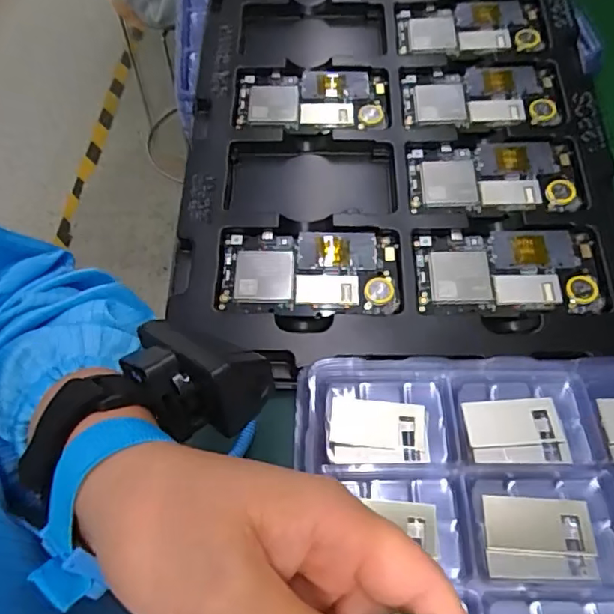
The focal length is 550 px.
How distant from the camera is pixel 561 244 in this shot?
403 mm

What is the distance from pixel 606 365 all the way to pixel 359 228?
199 mm

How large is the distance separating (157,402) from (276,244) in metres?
0.211

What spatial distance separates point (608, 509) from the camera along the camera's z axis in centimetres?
23.9

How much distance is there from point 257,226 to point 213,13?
0.873ft

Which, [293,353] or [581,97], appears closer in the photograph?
[293,353]

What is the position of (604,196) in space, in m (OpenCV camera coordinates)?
(0.222, -0.082, 0.414)

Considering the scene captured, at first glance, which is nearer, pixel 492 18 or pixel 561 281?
pixel 561 281

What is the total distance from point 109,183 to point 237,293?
4.200 feet

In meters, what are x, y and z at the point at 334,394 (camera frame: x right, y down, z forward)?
(0.013, 0.043, 0.270)

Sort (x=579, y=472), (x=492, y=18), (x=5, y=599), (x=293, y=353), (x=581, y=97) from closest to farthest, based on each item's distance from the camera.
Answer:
1. (x=5, y=599)
2. (x=579, y=472)
3. (x=293, y=353)
4. (x=581, y=97)
5. (x=492, y=18)

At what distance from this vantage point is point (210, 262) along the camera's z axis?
1.316 feet

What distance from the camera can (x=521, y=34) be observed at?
495 mm

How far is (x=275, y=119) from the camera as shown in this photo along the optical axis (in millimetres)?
461

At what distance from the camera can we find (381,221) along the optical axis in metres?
0.414

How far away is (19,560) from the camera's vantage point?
21.6cm

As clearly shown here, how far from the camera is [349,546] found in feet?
0.530

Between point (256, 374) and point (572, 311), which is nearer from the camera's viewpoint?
point (256, 374)

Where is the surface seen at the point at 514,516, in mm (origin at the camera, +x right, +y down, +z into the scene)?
(89, 90, 238)

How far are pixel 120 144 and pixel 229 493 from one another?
1.601 metres

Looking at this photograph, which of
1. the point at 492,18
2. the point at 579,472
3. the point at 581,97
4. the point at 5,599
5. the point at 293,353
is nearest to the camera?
the point at 5,599

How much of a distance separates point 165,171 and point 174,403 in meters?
1.412

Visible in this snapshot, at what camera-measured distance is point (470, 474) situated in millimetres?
245
